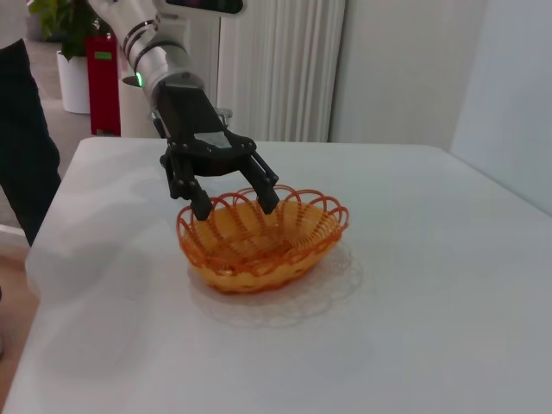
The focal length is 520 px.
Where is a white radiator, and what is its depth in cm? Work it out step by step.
Pixel: (280, 69)
Edges: (218, 66), (336, 72)
Apparent size = √((336 − 218)² + (72 − 66)²) = 118 px
Real size ≈ 38.9 cm
Distance from the camera = focal length × real size / apparent size = 520 × 38.9 / 118 = 171.4 cm
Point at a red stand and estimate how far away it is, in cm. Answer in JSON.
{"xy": [103, 82], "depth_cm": 322.1}
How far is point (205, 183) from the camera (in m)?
0.67
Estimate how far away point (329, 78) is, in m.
1.59
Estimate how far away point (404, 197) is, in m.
0.68
